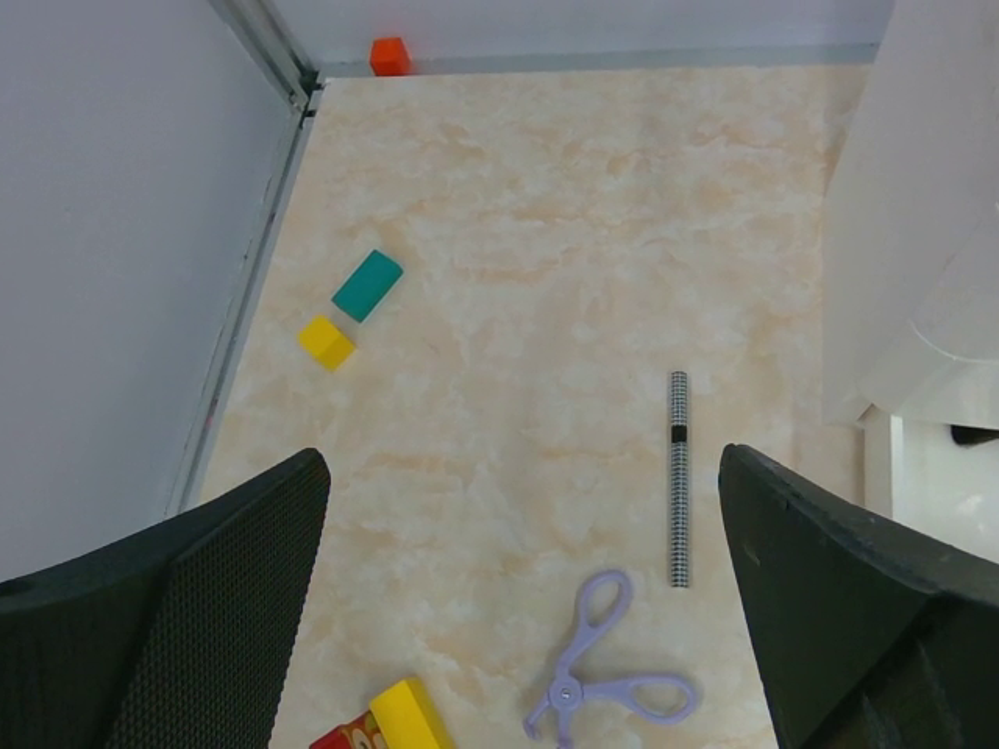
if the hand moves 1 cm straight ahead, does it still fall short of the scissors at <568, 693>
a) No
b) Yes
b
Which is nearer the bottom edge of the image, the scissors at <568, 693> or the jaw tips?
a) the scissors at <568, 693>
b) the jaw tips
a
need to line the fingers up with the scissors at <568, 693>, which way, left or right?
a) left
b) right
b
